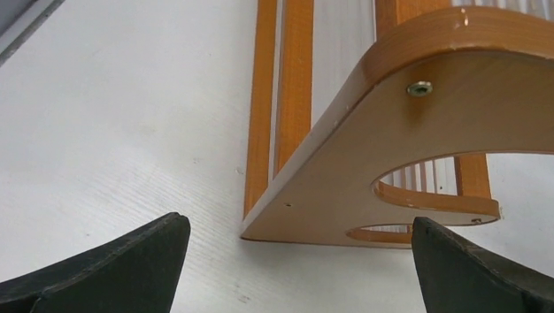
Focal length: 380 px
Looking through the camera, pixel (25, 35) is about 15 inches away.
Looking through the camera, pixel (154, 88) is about 15 inches away.
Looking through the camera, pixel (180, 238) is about 6 inches away.
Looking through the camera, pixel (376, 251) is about 15 inches away.
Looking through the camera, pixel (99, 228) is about 13 inches away.
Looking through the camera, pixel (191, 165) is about 15 inches away.
